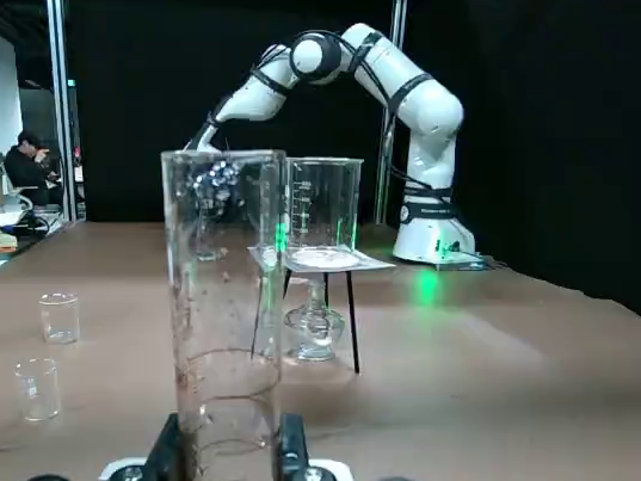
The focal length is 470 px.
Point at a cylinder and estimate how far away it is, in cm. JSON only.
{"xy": [226, 232], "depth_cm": 11.6}
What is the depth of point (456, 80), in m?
1.313
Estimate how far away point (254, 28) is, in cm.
151.7
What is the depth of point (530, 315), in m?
0.779
